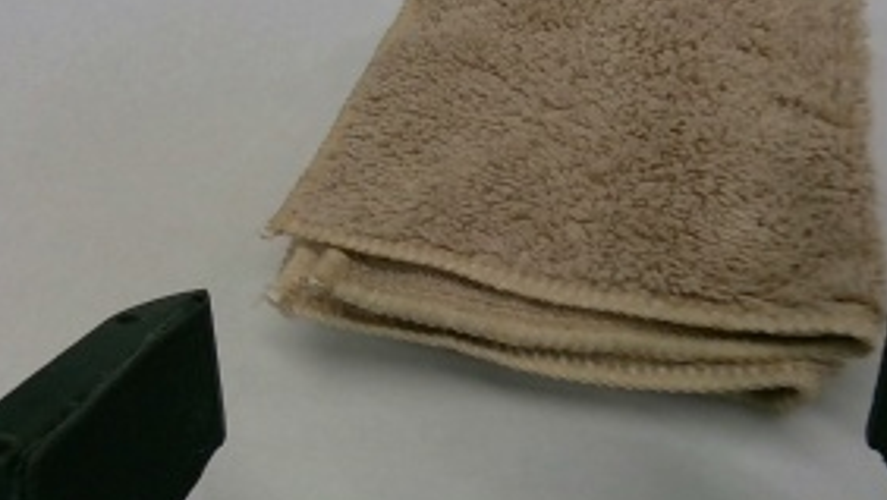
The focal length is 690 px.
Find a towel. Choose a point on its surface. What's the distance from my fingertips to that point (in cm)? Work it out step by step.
Where the fingertips would meet: at (534, 307), depth ~ 11.2 cm
Towel: at (577, 212), depth ~ 15.3 cm
Ahead = object depth - fingertip depth = 15.3 - 11.2 = 4.1 cm
Right of the fingertips ~ 1.3 cm
Down from the fingertips ~ -1.9 cm
Total distance = sqrt(ahead**2 + right**2 + down**2) = sqrt(4.1**2 + 1.3**2 + (-1.9)**2) = 4.7 cm
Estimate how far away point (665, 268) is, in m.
0.140
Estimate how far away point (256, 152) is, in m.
0.200
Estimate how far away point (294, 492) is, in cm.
14.0
